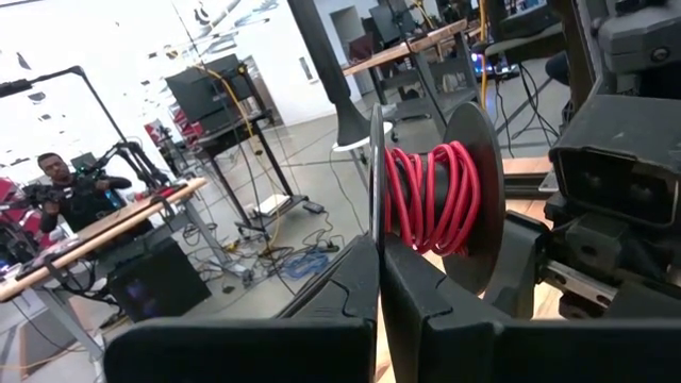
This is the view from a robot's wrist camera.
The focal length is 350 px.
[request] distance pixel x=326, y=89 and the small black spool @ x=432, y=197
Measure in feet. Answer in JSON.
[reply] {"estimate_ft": 6.5}
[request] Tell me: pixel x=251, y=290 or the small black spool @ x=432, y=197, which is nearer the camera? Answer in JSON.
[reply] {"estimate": "small black spool @ x=432, y=197"}
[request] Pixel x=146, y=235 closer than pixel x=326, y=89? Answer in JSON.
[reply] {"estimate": false}
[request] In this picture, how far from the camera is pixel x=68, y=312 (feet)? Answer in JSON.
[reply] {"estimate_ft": 7.1}
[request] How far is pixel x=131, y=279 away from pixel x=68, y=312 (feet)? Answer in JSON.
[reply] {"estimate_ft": 1.4}
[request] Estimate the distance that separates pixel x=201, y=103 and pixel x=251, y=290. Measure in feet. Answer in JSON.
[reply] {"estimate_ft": 4.5}
